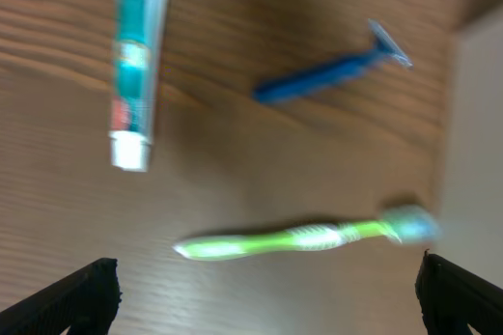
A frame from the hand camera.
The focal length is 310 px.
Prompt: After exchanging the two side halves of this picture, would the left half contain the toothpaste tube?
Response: no

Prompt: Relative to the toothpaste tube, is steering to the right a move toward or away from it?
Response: away from

